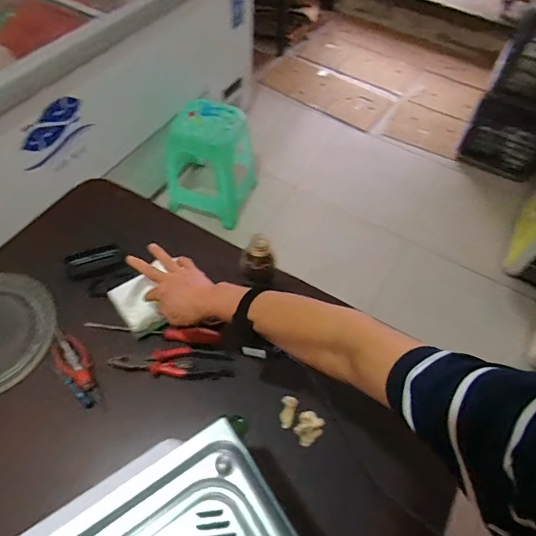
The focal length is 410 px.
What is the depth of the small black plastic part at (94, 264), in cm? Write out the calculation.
Edge pixels: (65, 270), (124, 255)
Real span across the line of sight ≈ 12.2 cm
Span in the image = √((124 − 65)² + (270 − 255)²) = 61 px
Depth = focal length × real span / span in the image = 410 × 12.2 / 61 = 82.0 cm
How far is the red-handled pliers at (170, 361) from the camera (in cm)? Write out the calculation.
Edge pixels: (107, 360), (233, 367)
Real span across the line of sight ≈ 22.3 cm
Span in the image = √((233 − 107)² + (367 − 360)²) = 126 px
Depth = focal length × real span / span in the image = 410 × 22.3 / 126 = 72.6 cm
